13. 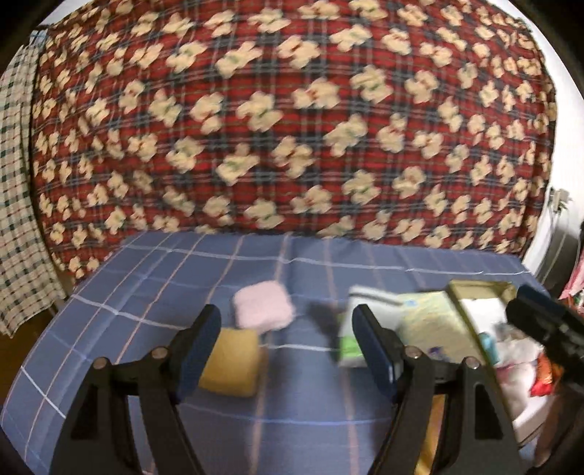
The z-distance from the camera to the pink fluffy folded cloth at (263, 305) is 26.1 centimeters.
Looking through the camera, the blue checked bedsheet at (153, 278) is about 33.1 centimeters away.
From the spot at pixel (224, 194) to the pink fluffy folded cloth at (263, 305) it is 25.4 centimeters.
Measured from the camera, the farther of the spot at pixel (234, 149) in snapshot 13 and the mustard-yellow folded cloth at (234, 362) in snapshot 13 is the spot at pixel (234, 149) in snapshot 13.
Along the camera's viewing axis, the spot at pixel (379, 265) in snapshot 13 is 40.0 centimeters out.
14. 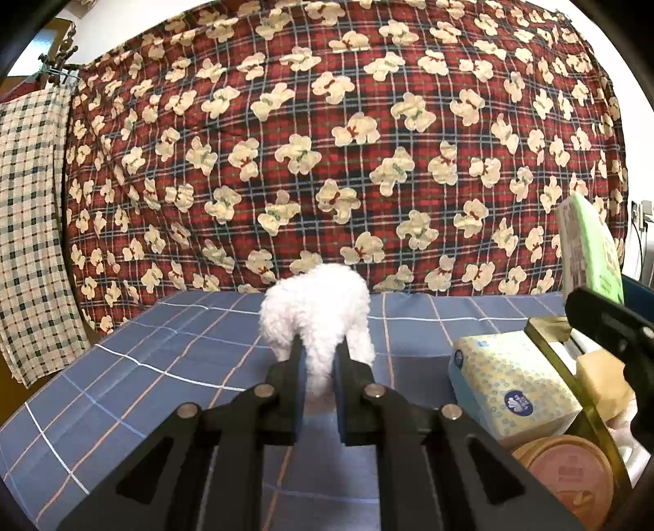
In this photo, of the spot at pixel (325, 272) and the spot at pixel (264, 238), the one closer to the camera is the spot at pixel (325, 272).
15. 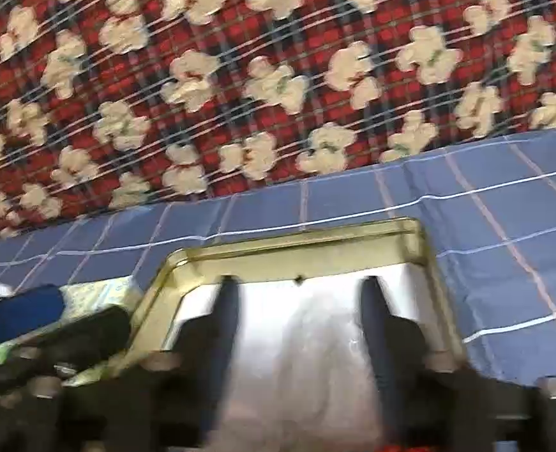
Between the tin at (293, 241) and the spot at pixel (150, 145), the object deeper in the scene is the spot at pixel (150, 145).
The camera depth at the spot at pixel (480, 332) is 22.4 centimeters.
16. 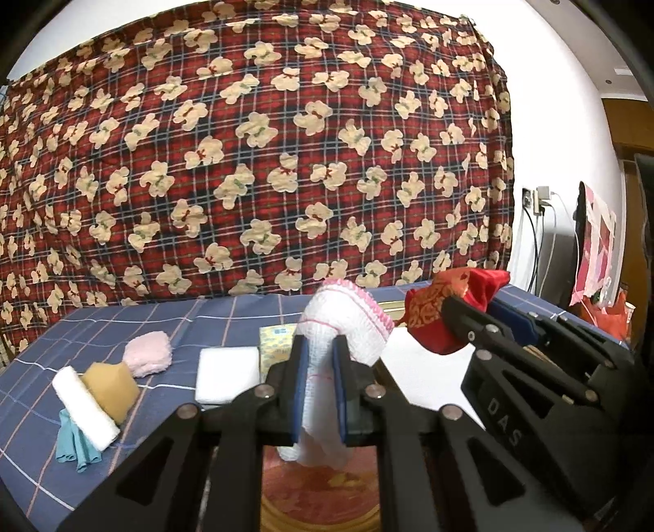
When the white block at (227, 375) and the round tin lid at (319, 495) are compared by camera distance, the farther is the white block.
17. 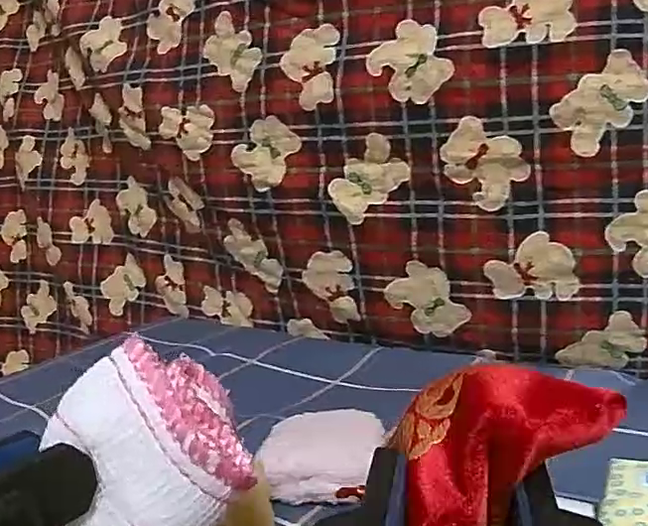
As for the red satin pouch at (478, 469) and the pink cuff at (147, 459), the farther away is the pink cuff.
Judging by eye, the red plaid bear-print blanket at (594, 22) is 39.6 centimeters from the camera.
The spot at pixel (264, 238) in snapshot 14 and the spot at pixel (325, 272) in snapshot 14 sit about 32.4 centimeters from each other.
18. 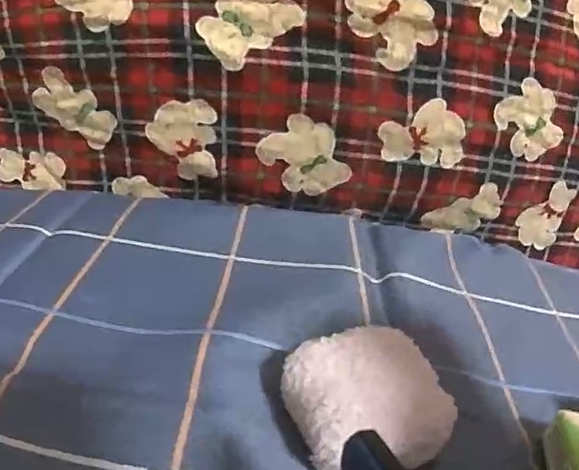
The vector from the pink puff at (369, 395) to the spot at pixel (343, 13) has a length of 25.9 centimeters.
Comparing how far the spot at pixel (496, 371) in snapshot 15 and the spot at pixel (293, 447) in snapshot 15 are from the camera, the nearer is the spot at pixel (293, 447) in snapshot 15.
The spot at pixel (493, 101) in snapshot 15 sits 42.1 centimeters from the camera.
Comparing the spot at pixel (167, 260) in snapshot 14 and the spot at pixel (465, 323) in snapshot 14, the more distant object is the spot at pixel (167, 260) in snapshot 14.
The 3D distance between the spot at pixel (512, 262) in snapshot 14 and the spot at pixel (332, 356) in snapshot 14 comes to 50.0 centimeters.
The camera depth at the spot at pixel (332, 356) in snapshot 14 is 10.5 centimeters.
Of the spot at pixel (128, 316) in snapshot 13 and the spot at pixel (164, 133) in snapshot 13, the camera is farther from the spot at pixel (164, 133) in snapshot 13.
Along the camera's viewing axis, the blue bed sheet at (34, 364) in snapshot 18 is 19.6 centimeters out.
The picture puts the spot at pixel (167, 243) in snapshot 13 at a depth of 43.5 centimeters.
